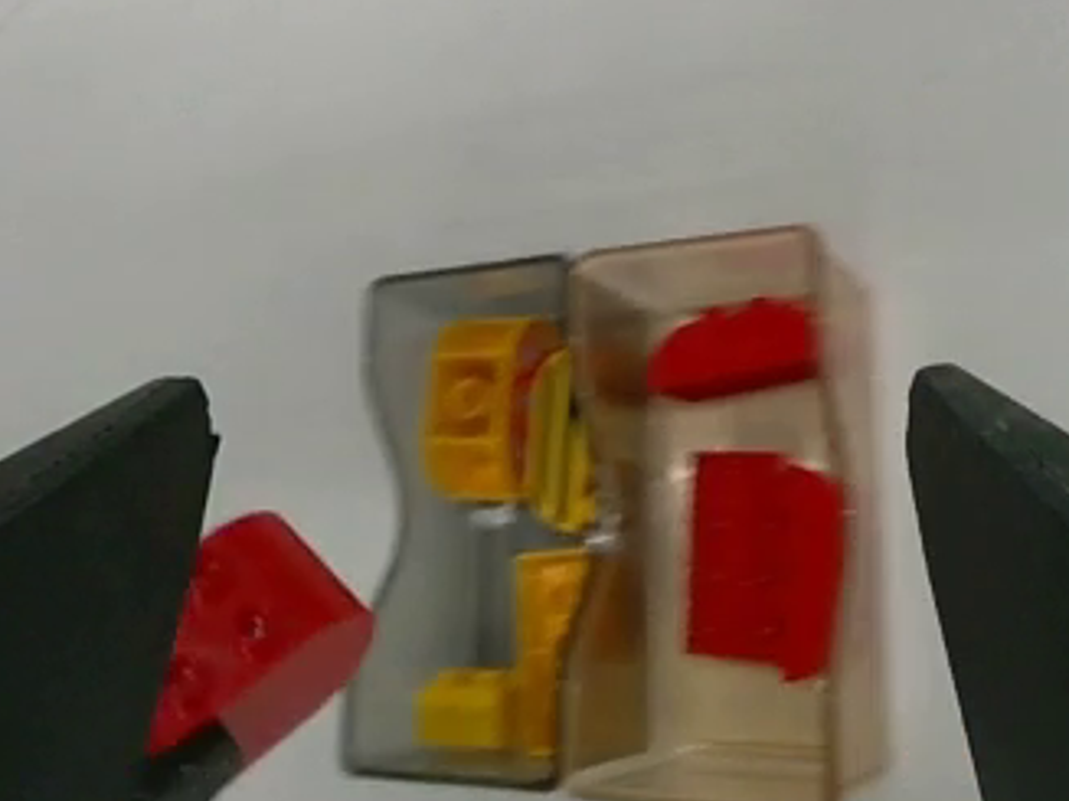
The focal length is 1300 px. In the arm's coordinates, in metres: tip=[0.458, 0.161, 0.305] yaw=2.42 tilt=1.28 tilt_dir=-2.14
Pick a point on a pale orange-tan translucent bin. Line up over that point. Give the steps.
Pale orange-tan translucent bin: pixel (665, 727)
Where the gripper would land: (1032, 589)
Error right in the picture ≈ -0.119 m
Error up in the picture ≈ -0.036 m
Picture right, in the arm's axes = (cos(yaw), sin(yaw)) = (cos(2.42), sin(2.42)) = (-0.751, 0.661)
Picture up, in the arm's axes = (-sin(yaw), cos(yaw)) = (-0.661, -0.751)
Move = error right × picture right + error up × picture up = -0.119 × (-0.751, 0.661) + (-0.036) × (-0.661, -0.751) = (0.113, -0.052) m
Goal = tip + move = (0.458, 0.161) + (0.113, -0.052) = (0.571, 0.109) m
Distance to move = √(0.113² + (-0.052)²) = 0.124 m
Lined up before moving (within 0.02 m)? 0.124 ≥ 0.02, so no
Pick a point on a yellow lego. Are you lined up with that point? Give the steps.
Yellow lego: pixel (469, 704)
Where the gripper would land: (1032, 589)
Error right in the picture ≈ -0.173 m
Error up in the picture ≈ -0.029 m
Picture right, in the arm's axes = (cos(yaw), sin(yaw)) = (cos(2.42), sin(2.42)) = (-0.751, 0.661)
Picture up, in the arm's axes = (-sin(yaw), cos(yaw)) = (-0.661, -0.751)
Move = error right × picture right + error up × picture up = -0.173 × (-0.751, 0.661) + (-0.029) × (-0.661, -0.751) = (0.149, -0.093) m
Goal = tip + move = (0.458, 0.161) + (0.149, -0.093) = (0.607, 0.068) m
Distance to move = √(0.149² + (-0.093)²) = 0.176 m
Lined up (within 0.02 m)? 0.176 ≥ 0.02, so no
